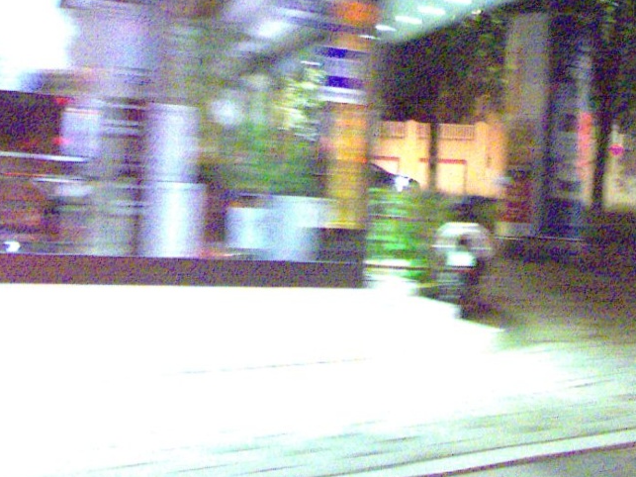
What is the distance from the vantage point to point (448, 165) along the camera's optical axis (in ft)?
151

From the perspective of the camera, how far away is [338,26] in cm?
743

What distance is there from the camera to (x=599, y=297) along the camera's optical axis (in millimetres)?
10974

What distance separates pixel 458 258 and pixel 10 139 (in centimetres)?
478

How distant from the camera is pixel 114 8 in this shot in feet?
22.1

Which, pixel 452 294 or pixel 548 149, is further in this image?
pixel 548 149

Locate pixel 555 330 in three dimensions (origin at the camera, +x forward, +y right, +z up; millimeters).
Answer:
(8771, 2079, -767)

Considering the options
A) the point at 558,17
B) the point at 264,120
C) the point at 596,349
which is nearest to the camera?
the point at 596,349

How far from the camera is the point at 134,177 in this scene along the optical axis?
652cm

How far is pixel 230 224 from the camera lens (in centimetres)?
975

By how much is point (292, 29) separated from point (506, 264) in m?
5.45

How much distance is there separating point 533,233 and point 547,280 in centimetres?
395

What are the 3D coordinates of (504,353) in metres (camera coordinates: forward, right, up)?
(7.62, 1.42, -0.84)

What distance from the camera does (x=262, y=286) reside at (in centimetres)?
708

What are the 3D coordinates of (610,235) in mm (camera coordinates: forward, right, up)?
(20026, 5874, 97)

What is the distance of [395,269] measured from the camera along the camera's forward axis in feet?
34.1

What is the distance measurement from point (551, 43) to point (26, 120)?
37.0 ft

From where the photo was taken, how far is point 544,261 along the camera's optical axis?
14.9 meters

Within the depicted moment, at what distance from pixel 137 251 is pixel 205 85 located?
2269 millimetres

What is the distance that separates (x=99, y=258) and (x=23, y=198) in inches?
44.9

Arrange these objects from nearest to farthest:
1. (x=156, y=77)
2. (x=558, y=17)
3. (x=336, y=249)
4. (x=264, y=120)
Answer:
1. (x=156, y=77)
2. (x=336, y=249)
3. (x=264, y=120)
4. (x=558, y=17)

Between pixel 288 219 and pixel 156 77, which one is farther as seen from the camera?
pixel 288 219

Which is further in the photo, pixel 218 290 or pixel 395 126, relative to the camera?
pixel 395 126
